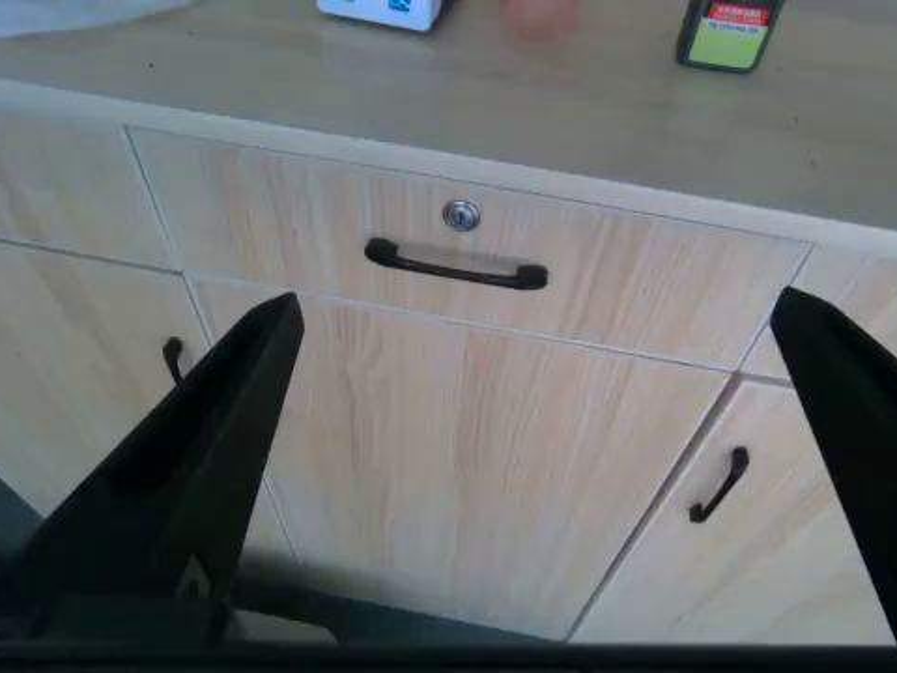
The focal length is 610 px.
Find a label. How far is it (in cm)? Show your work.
Pixel: (729, 28)
Opposite edges: (698, 30), (763, 40)
Size in pixels = sqrt((763 - 698)**2 + (40 - 30)**2) = 66 px
True size ~ 4.8 cm
Depth = focal length * true size / size in pixels = 610 * 4.8 / 66 = 44.4 cm
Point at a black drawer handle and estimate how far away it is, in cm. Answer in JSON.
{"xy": [529, 279], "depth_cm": 43.1}
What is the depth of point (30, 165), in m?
0.43
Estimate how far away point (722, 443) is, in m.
0.59
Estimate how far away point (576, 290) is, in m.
0.45
